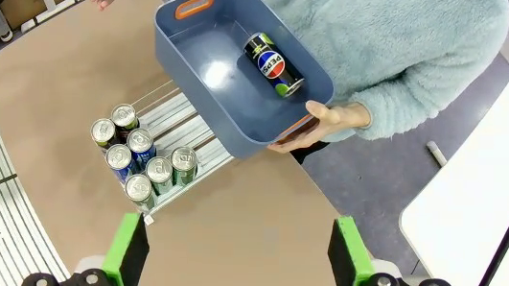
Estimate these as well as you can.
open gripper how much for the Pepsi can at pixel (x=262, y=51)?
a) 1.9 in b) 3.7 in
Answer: a
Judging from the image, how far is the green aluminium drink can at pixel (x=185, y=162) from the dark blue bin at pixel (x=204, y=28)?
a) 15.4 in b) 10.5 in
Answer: b
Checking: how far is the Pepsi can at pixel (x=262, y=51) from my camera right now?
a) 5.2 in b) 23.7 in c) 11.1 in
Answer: b
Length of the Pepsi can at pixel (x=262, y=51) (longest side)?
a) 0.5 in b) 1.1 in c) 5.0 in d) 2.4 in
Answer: c
